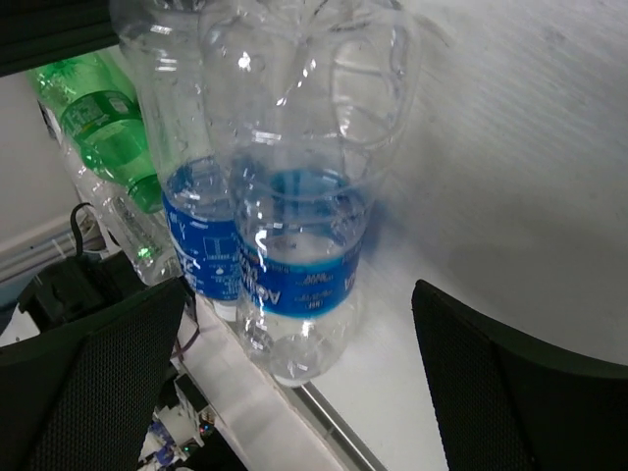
Query: Someone says the green bottle located at 79,87 is nearer to the camera than the blue-labelled bottle located at 158,33. Are they right?
Result: No
Query: When rendering a z-buffer whose values increase with distance from the camera, which has the larger value, the blue-labelled bottle located at 158,33 or the green bottle located at 79,87?
Result: The green bottle
